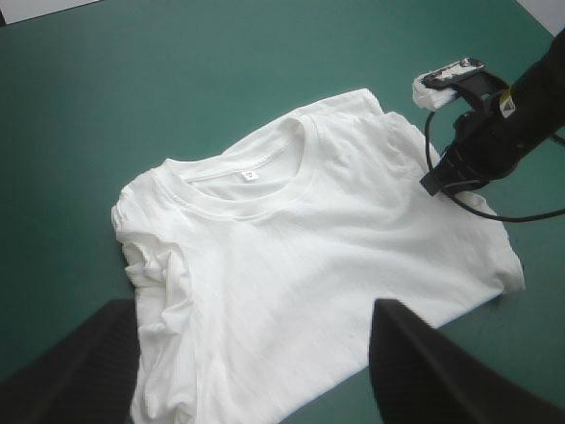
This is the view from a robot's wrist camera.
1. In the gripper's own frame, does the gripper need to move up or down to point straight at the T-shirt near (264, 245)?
down
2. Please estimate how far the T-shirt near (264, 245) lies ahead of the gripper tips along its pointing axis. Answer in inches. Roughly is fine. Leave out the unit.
14
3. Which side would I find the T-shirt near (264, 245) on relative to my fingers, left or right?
right
